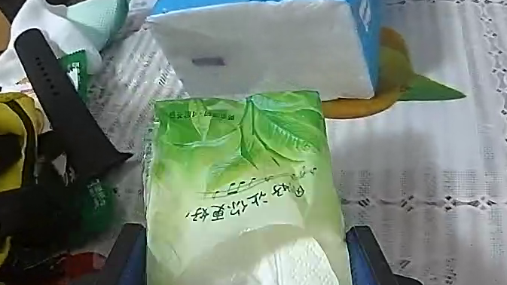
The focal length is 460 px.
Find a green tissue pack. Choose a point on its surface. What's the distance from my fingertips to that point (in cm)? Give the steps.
Where the fingertips would meet: pixel (251, 245), depth ≈ 12.9 cm
Green tissue pack: pixel (245, 208), depth ≈ 10.9 cm
Ahead = object depth - fingertip depth = 10.9 - 12.9 = -2.0 cm
Right of the fingertips ≈ -0.2 cm
Down from the fingertips ≈ -1.5 cm
Straight-line distance = √(ahead² + right² + down²) = √((-2.0)² + (-0.2)² + (-1.5)²) = 2.5 cm
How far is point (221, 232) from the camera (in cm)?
10.6
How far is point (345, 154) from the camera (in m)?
0.18
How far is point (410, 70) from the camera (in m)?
0.20
